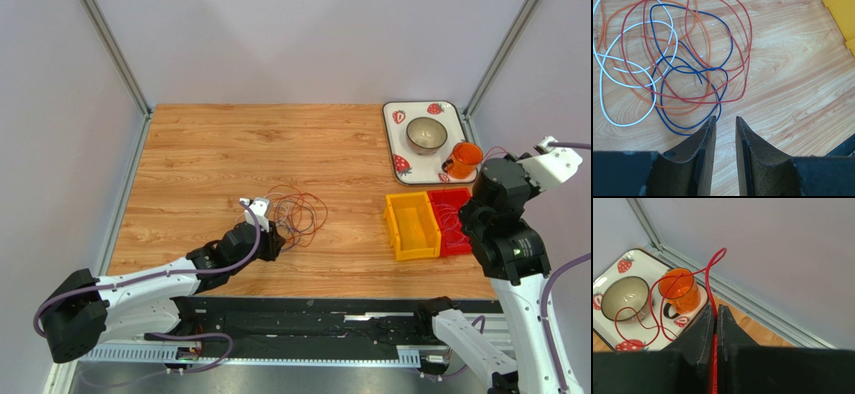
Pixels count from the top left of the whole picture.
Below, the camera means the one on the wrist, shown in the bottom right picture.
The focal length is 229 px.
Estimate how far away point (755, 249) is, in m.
0.457
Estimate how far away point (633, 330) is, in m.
0.589
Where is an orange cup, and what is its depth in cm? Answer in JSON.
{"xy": [678, 289], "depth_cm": 58.2}
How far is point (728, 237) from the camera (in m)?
0.493
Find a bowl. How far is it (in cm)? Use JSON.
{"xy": [627, 298], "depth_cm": 60.8}
